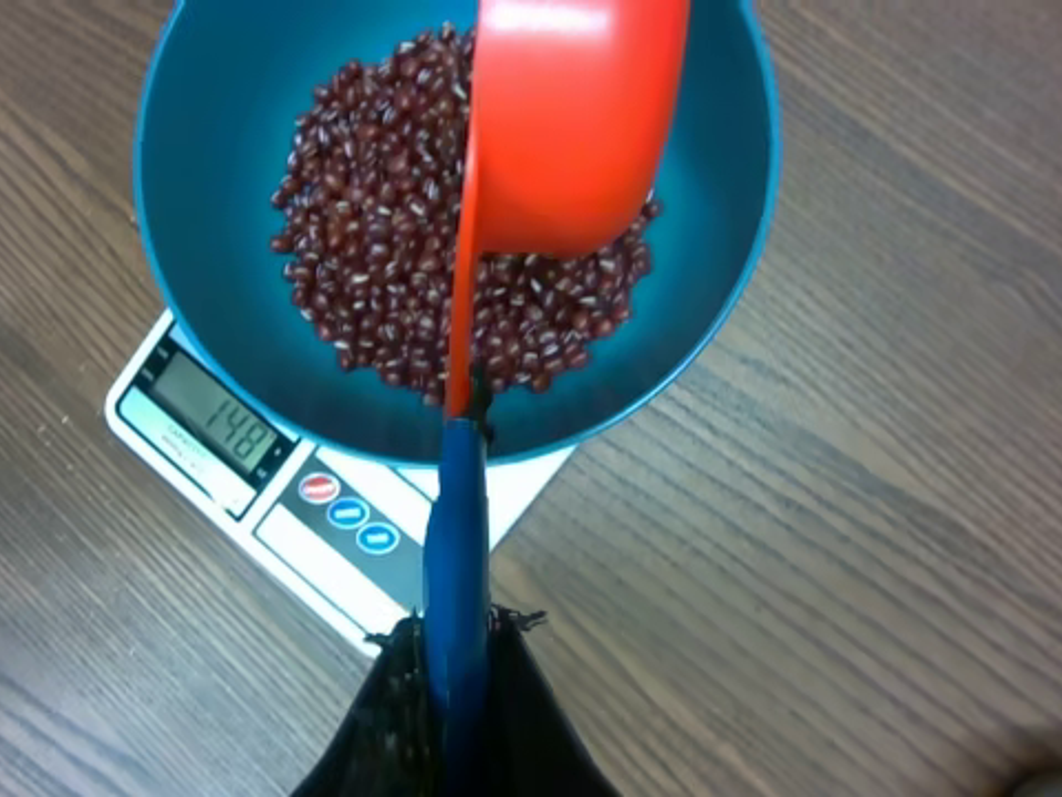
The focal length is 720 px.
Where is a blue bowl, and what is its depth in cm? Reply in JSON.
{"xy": [244, 56], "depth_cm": 21.5}
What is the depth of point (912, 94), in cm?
27.2
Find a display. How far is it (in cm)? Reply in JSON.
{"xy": [228, 428], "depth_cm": 27.1}
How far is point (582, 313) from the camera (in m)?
0.230
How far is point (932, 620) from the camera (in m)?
0.260
